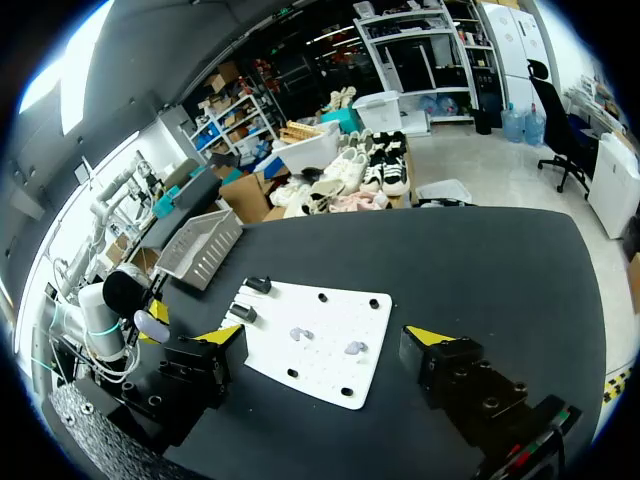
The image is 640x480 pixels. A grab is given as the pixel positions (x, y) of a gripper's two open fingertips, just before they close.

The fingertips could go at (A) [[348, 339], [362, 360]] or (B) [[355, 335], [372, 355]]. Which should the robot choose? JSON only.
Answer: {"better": "A", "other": "slips"}

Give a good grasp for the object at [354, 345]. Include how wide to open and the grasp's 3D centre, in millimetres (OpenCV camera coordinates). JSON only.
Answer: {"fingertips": [[348, 337], [365, 360]], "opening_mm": 39, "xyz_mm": [40, 121, 240]}

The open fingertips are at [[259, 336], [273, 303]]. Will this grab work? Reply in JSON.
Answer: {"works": false, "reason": "misses"}

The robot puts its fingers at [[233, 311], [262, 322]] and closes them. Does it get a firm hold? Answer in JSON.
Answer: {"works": true}

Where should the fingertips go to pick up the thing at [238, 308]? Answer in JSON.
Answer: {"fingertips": [[236, 329], [249, 299]]}

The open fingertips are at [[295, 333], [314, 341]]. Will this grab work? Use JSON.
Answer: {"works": true}

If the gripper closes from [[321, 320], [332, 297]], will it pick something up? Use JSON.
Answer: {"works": false, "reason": "misses"}

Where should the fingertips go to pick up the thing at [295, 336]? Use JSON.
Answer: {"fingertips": [[298, 349], [310, 325]]}

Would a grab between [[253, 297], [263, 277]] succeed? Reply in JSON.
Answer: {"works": true}

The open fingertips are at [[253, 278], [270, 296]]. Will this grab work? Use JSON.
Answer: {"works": true}

